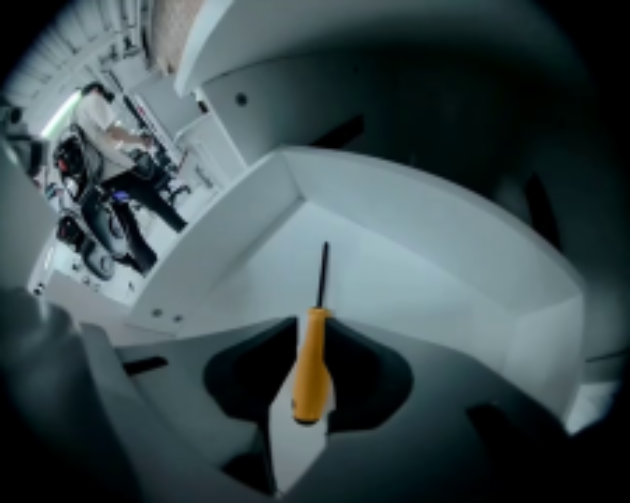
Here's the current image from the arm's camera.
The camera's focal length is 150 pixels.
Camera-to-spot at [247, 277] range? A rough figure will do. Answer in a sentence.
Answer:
It's 18 centimetres away.
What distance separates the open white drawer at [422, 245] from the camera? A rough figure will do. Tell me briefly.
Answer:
About 12 centimetres.
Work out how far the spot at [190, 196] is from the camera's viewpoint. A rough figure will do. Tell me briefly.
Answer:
Depth: 183 centimetres.
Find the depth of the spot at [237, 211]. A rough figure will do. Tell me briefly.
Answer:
About 16 centimetres.
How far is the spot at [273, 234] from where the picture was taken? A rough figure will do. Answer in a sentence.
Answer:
The depth is 20 centimetres.
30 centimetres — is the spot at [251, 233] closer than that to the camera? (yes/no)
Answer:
yes
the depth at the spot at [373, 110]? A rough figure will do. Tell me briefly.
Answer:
26 centimetres from the camera.
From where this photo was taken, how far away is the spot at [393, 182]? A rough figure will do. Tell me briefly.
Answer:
Approximately 10 centimetres.
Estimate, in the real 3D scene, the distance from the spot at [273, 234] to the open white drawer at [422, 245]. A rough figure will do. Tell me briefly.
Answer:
~18 centimetres
